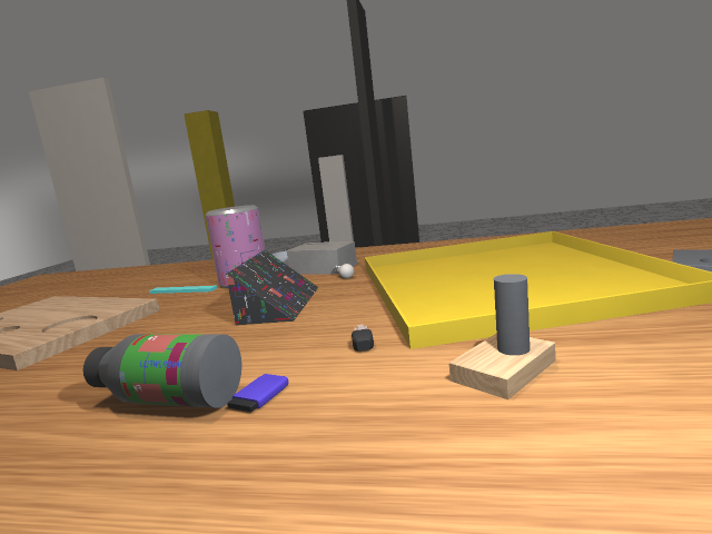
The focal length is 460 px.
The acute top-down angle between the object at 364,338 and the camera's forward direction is 1°.
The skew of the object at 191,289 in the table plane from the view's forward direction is 71°.
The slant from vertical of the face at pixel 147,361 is 39°.
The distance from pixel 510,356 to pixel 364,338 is 0.119 metres.
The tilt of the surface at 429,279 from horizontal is 0°.
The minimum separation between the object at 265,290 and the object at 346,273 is 0.039 metres.
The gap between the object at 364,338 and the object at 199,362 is 0.092 metres.
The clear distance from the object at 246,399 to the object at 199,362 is 0.005 metres.
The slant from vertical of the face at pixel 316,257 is 0°.
